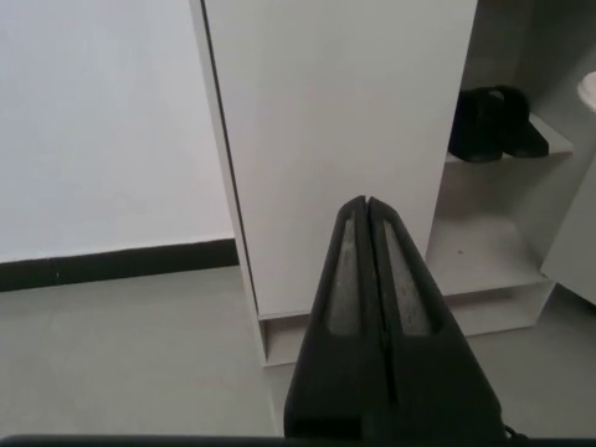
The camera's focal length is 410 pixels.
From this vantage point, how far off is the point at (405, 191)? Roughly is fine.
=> 47 cm.
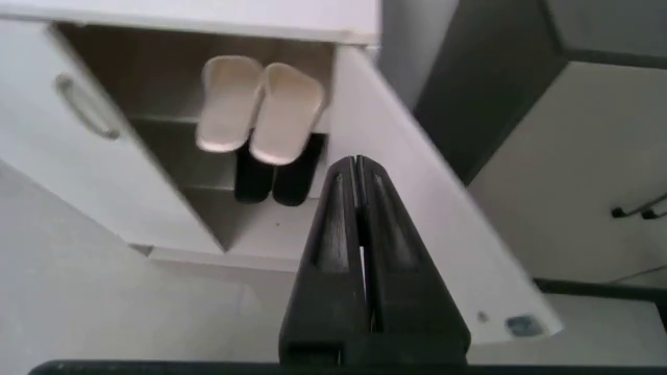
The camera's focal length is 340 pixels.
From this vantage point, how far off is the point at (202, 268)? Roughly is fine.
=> 113 cm.
